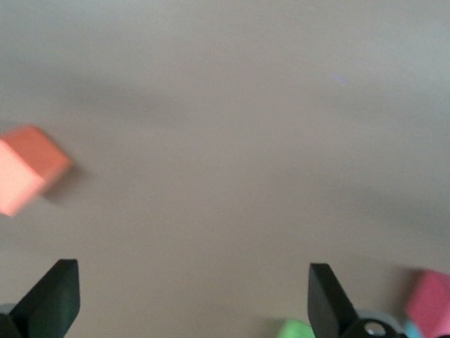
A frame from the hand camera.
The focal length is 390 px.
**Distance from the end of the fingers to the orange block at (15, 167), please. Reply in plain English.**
From the end effector fingertips to the orange block at (15, 167) it is 11.7 in.

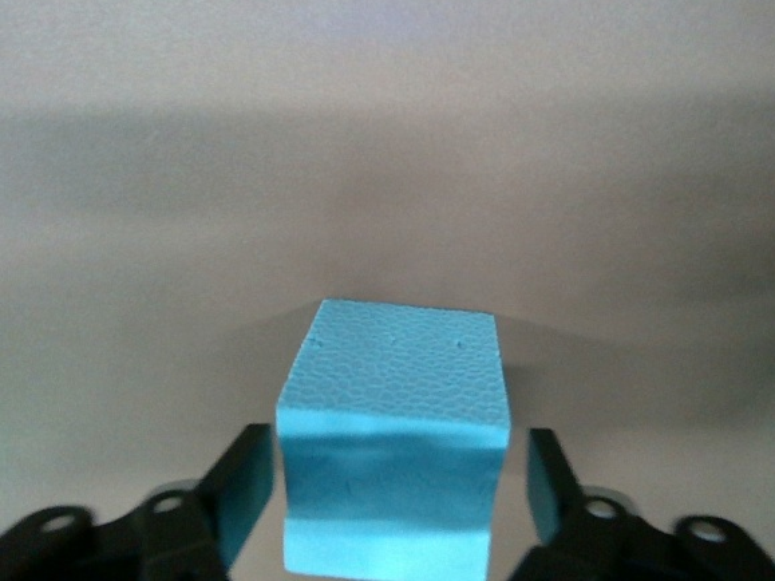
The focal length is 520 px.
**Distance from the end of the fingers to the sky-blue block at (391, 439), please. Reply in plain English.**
From the end effector fingertips to the sky-blue block at (391, 439) it is 1.7 in.

